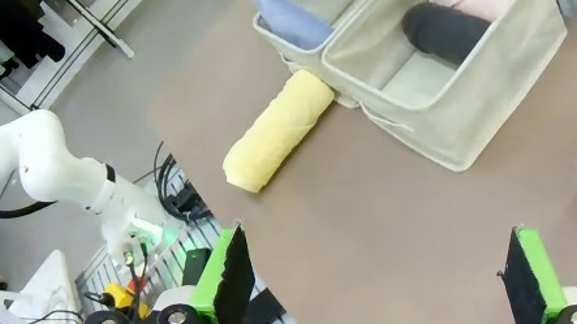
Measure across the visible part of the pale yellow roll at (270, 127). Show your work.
Actual size ≈ 7.5 cm
Opposite edges: (258, 117), (294, 147)
Apparent size = √((294 − 258)² + (147 − 117)²) = 47 px
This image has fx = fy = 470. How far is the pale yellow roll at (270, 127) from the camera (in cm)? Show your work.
Distance = focal length × actual size / apparent size = 470 × 7.5 / 47 = 75.0 cm
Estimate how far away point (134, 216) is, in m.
0.96
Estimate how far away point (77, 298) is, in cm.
100.5
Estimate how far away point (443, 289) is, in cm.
53.2
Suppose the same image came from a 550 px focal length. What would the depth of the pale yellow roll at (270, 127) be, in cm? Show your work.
Distance = focal length × actual size / apparent size = 550 × 7.5 / 47 = 87.8 cm
